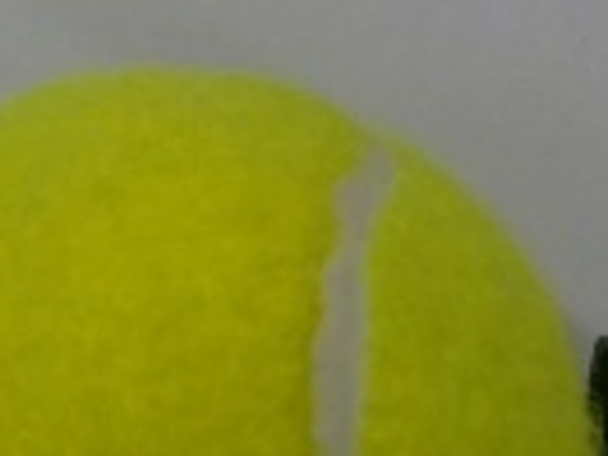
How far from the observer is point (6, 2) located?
139 millimetres

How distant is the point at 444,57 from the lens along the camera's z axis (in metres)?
0.146

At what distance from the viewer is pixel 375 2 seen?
148mm

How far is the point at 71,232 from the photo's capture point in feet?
0.203

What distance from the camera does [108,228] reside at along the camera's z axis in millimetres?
62

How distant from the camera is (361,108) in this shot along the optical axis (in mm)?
140

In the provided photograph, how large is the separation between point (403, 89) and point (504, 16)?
19mm

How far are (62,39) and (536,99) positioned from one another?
65 millimetres

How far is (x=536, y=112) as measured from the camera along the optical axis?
0.472ft

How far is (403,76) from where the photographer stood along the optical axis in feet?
0.470

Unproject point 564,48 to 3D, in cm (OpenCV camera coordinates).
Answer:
(3.4, -2.4, 14.9)

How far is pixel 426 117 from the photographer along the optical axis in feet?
0.462

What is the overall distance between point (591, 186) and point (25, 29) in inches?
3.09

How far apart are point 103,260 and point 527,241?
0.277 ft

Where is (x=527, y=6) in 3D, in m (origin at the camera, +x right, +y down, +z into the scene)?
(0.030, -0.030, 0.151)

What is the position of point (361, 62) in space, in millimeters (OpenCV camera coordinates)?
(7, -22, 143)
